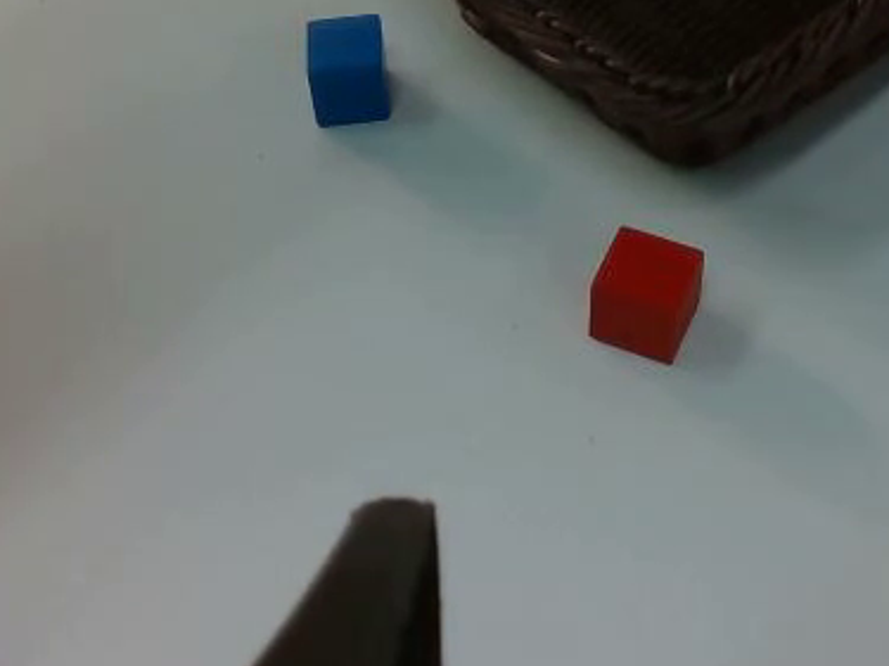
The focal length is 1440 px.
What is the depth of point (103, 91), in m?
0.565
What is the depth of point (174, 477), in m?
0.449
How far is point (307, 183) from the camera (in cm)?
53.0
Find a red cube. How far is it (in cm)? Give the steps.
Position in the image: (648, 285)
Endpoints: (626, 350), (663, 240)
Size in the image = sqrt((663 - 626)**2 + (350 - 240)**2) = 116 px
Real size ~ 3.8 cm
Depth = focal length * real size / size in the image = 1440 * 3.8 / 116 = 47.2 cm
